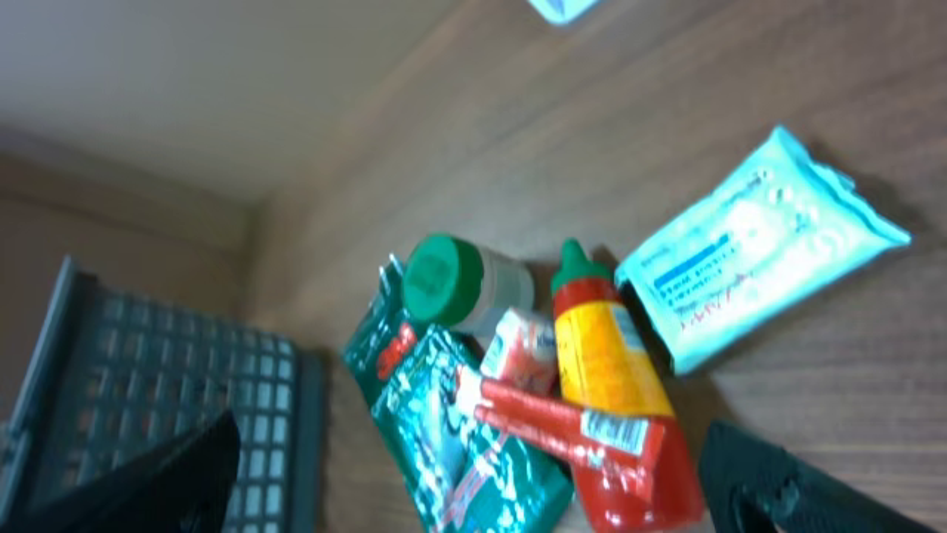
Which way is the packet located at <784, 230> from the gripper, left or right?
Right

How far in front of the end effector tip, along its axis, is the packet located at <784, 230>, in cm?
About 14.7cm

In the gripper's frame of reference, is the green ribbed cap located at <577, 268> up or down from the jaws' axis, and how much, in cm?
5.8cm down

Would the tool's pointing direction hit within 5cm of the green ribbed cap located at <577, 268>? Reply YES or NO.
NO

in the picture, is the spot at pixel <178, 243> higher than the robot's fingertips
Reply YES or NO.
YES

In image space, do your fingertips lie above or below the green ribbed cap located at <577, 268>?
Below

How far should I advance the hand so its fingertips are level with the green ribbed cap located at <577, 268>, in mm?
About 206mm

